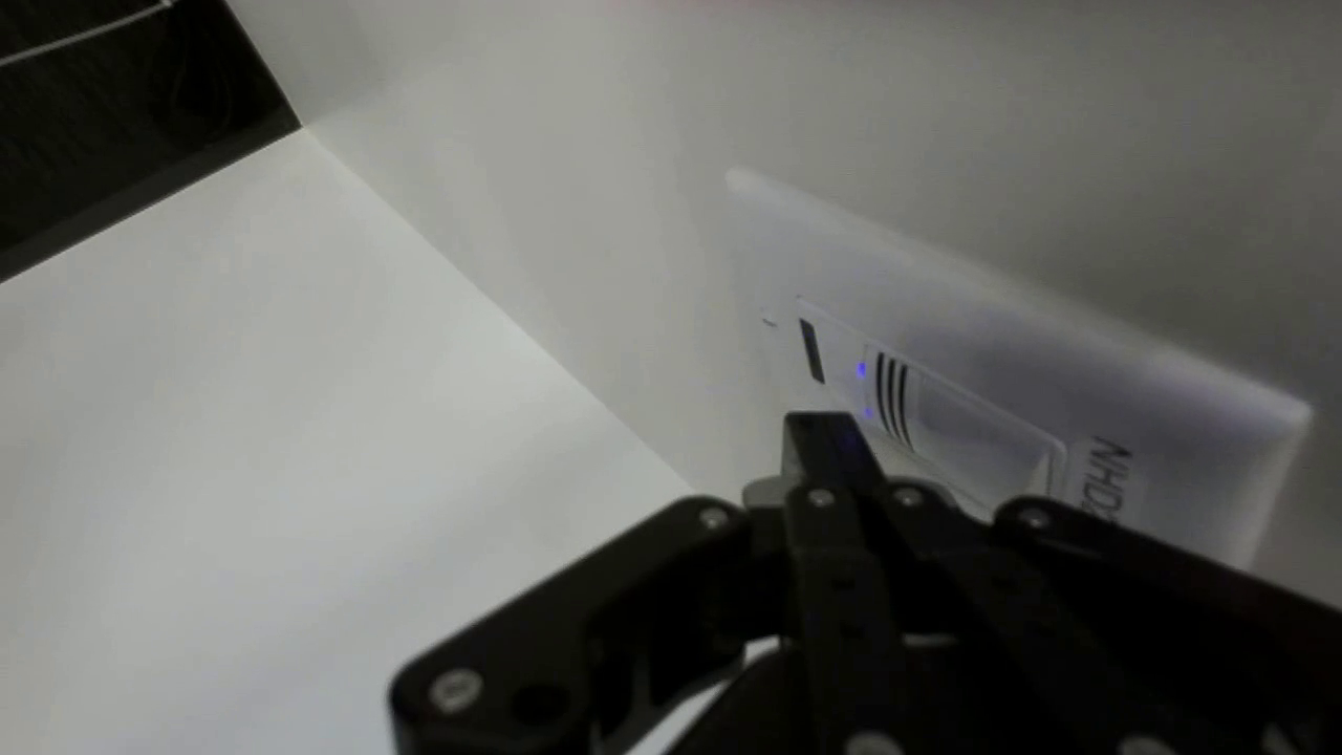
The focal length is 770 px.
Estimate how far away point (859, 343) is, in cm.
16.2
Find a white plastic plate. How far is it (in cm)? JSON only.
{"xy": [1007, 315], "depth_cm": 12.5}
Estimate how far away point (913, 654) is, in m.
0.092
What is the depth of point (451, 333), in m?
0.492
